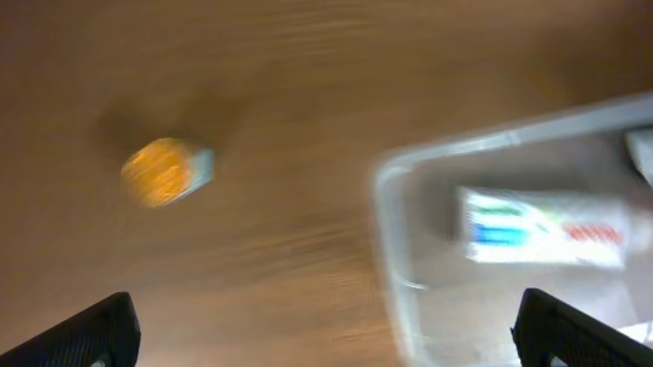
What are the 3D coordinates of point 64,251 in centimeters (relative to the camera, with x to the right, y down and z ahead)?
(-21.3, 5.5, 32.1)

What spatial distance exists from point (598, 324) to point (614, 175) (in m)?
0.317

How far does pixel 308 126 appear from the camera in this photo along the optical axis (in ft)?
1.056

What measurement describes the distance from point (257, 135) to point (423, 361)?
0.235 metres

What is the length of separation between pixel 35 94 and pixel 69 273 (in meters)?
0.147

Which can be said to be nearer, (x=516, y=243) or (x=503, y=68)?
(x=516, y=243)

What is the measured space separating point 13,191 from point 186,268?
15.2 centimetres

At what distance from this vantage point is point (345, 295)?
32.9 centimetres

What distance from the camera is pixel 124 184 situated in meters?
0.319

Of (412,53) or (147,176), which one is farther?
(412,53)

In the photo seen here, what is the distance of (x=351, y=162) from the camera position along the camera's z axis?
0.323m

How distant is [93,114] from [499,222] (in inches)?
12.82

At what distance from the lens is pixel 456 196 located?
1.058ft

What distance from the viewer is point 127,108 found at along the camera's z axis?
31.6 cm

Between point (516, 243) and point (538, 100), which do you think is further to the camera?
point (538, 100)

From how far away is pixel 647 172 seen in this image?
30.0 centimetres

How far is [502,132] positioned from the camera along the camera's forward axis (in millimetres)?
320

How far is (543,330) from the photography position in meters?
0.084

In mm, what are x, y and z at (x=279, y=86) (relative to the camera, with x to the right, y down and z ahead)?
(-39, -80, 320)

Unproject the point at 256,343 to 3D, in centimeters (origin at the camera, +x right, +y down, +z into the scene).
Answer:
(-5.8, 13.3, 32.9)

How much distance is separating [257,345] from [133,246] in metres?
0.131
